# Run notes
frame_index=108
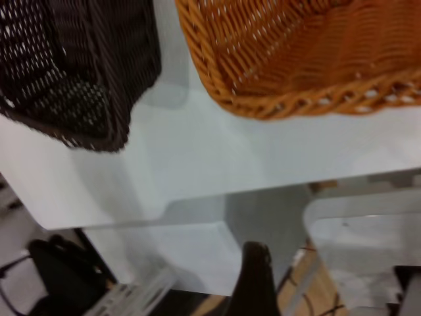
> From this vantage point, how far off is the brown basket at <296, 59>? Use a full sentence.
Seen from the camera, the brown basket at <296, 59> lies at a depth of 286mm.
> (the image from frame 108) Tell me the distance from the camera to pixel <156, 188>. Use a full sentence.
Relative to the camera, pixel <156, 188> sits at a depth of 571mm.
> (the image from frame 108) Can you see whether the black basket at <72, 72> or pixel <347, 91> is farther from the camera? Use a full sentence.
Looking at the black basket at <72, 72> and pixel <347, 91>, the one further back is the black basket at <72, 72>.
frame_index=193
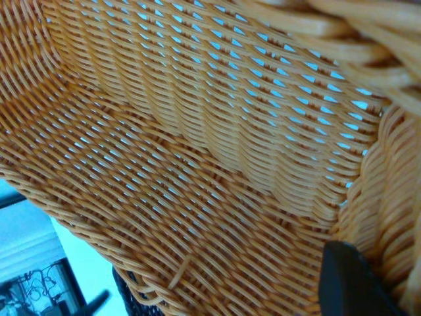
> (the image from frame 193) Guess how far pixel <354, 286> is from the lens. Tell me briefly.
The distance between the lens and pixel <354, 286> is 97mm.
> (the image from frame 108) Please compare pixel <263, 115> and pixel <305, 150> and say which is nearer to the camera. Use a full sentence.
Checking pixel <263, 115> against pixel <305, 150>, the one with less depth is pixel <263, 115>.
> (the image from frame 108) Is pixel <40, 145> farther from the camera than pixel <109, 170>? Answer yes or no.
Yes.
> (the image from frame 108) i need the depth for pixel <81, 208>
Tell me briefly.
The camera's distance to pixel <81, 208> comes out to 767mm.
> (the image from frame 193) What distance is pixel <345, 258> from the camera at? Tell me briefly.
The depth of pixel <345, 258> is 110mm.
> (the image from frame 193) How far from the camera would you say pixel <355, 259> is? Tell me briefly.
The distance from the camera to pixel <355, 259> is 110mm.
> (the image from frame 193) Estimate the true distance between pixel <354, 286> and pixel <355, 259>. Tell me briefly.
From pixel <354, 286> to pixel <355, 259> it is 15mm.
